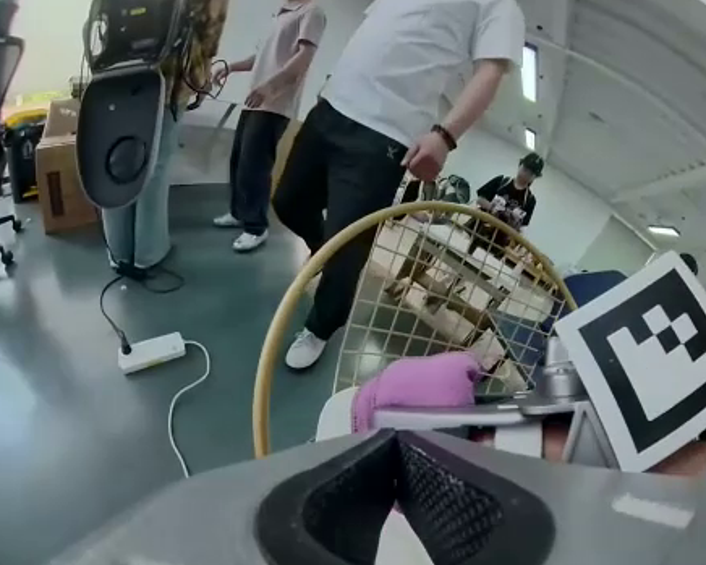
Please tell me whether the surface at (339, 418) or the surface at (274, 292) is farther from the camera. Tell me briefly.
The surface at (274, 292), by depth.

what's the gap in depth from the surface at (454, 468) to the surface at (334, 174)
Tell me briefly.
About 0.607 m.

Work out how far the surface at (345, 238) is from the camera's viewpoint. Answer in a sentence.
I'd estimate 0.251 m.

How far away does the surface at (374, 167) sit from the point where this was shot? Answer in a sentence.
The camera is 0.618 m from the surface at (374, 167).

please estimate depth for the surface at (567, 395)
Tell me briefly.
Roughly 0.073 m.

